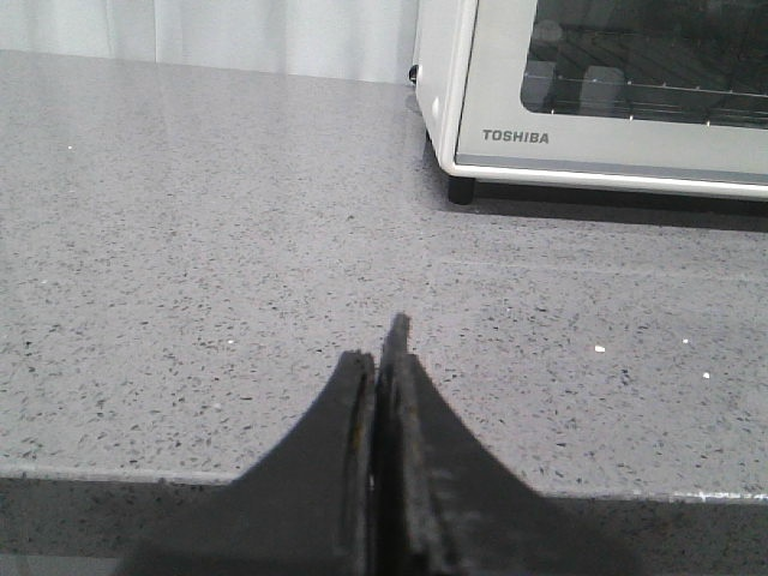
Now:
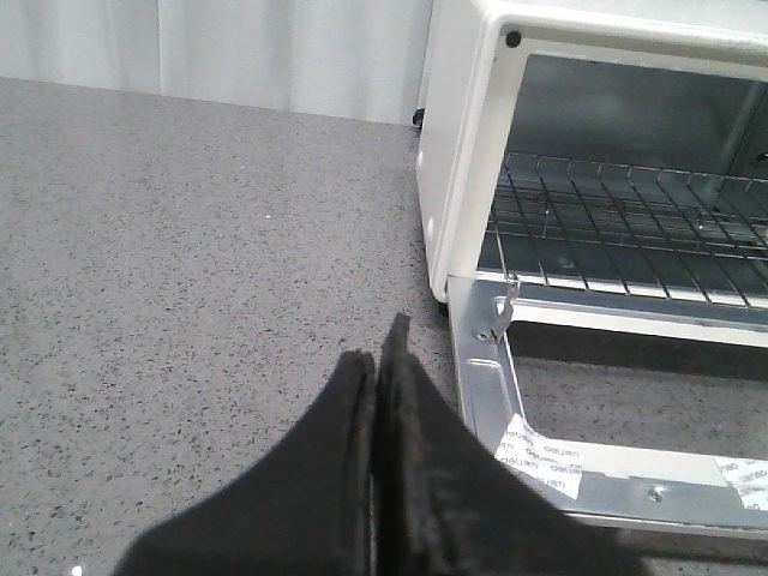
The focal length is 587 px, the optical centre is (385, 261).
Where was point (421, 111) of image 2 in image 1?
[416, 66]
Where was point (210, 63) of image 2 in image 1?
[205, 28]
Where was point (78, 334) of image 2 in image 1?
[80, 215]
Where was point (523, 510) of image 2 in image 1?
on the gripper
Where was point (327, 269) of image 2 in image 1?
[331, 175]
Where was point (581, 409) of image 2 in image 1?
[602, 265]
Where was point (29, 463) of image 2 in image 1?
[31, 302]
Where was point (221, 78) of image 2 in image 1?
[216, 44]
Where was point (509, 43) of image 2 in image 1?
out of view
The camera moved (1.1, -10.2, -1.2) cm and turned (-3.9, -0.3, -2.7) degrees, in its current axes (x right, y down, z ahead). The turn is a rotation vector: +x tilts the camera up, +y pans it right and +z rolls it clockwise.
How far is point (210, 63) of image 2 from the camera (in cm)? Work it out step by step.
Match in image 1: (205, 28)
Lens distortion: small
With the camera's turn undone = (205, 28) rotated by (3.9, 0.3, 2.7) degrees = (215, -28)
Parallax in y = -28 - 63 = -91 px
Pixels from centre = -28 - 261 = -289 px
Depth = (focal length * move down - pixels from centre * move ahead) / parallax = (587 * (-10.2) - (-289) * (-1.2)) / (-91) = (-5987.4 - 346.8) / (-91) = -6334.2 / (-91) = 69.6 cm
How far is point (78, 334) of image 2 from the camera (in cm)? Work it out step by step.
Match in image 1: (80, 215)
Lens distortion: small
With the camera's turn undone = (80, 215) rotated by (3.9, 0.3, 2.7) degrees = (85, 160)
Parallax in y = 160 - 334 = -174 px
Pixels from centre = 160 - 261 = -101 px
Depth = (focal length * move down - pixels from centre * move ahead) / parallax = (587 * (-10.2) - (-101) * (-1.2)) / (-174) = (-5987.4 - 121.2) / (-174) = -6108.6 / (-174) = 35.1 cm
